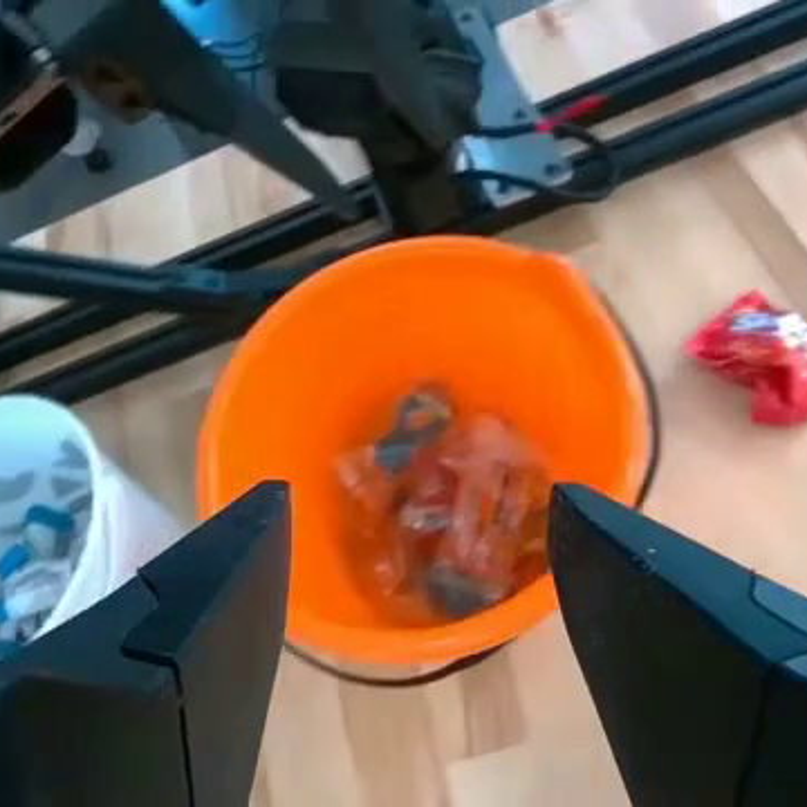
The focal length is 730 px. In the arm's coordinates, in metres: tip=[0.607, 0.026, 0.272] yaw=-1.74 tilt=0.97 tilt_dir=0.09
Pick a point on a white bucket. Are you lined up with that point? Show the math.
White bucket: at (7, 458)
Where the gripper would land if lowered straight down: (603, 745)
Error right in the image ≈ -0.283 m
Error up in the image ≈ 0.142 m
Image right, in the arm's axes = (cos(yaw), sin(yaw)) = (cos(-1.74), sin(-1.74)) = (-0.168, -0.986)
Image up, in the arm's axes = (-sin(yaw), cos(yaw)) = (0.986, -0.168)
Move = error right × image right + error up × image up = -0.283 × (-0.168, -0.986) + 0.142 × (0.986, -0.168) = (0.188, 0.255) m
Goal = tip + move = (0.607, 0.026) + (0.188, 0.255) = (0.795, 0.281) m
Length of the move = √(0.188² + 0.255²) = 0.317 m
Lined up (within 0.02 m)? 0.317 ≥ 0.02, so no
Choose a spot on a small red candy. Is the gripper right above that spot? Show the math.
Small red candy: at (761, 346)
Where the gripper would land if lowered straight down: (603, 745)
Error right in the image ≈ 0.104 m
Error up in the image ≈ 0.165 m
Image right, in the arm's axes = (cos(yaw), sin(yaw)) = (cos(-1.74), sin(-1.74)) = (-0.168, -0.986)
Image up, in the arm's axes = (-sin(yaw), cos(yaw)) = (0.986, -0.168)
Move = error right × image right + error up × image up = 0.104 × (-0.168, -0.986) + 0.165 × (0.986, -0.168) = (0.145, -0.130) m
Goal = tip + move = (0.607, 0.026) + (0.145, -0.130) = (0.752, -0.104) m
Length of the move = √(0.145² + (-0.130)²) = 0.195 m
Lined up (within 0.02 m)? 0.195 ≥ 0.02, so no
